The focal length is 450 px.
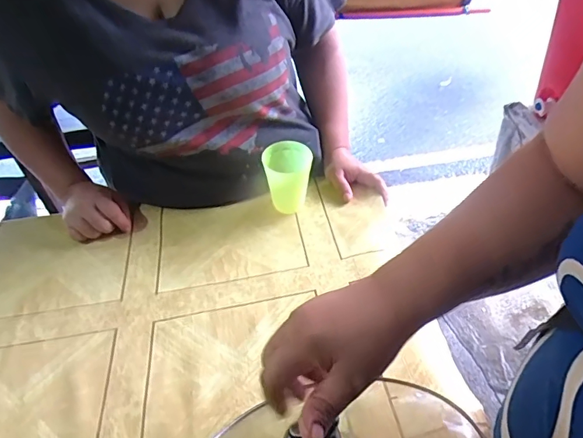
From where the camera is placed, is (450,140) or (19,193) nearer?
(19,193)

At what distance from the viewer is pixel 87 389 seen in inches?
20.72

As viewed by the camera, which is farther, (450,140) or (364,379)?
(450,140)

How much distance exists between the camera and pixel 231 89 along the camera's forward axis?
631mm

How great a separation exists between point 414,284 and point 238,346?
27.1cm

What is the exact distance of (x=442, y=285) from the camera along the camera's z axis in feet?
1.154

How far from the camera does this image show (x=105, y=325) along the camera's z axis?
0.606 metres

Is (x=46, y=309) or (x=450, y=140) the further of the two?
(x=450, y=140)

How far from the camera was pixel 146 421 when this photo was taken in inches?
19.18

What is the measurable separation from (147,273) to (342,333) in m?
0.410

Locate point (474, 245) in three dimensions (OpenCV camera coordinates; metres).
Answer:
(0.146, 0.021, 0.356)

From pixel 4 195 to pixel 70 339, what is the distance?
7.048 feet

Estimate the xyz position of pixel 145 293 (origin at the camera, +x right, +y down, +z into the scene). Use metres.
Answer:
(-0.199, 0.102, 0.633)

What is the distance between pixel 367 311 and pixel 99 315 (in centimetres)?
41.9

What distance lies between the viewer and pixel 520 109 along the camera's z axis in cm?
125.4

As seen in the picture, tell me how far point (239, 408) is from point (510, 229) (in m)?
0.327

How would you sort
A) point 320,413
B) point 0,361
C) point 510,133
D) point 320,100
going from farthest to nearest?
point 510,133
point 320,100
point 0,361
point 320,413

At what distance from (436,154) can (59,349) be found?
2.446 m

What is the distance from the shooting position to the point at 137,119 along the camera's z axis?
0.618 metres

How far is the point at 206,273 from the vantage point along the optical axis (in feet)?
2.135

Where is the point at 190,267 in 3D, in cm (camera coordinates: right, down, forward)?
(-14.5, 7.0, 66.8)

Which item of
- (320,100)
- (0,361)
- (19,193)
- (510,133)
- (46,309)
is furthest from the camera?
(19,193)

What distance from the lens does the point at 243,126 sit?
0.675m
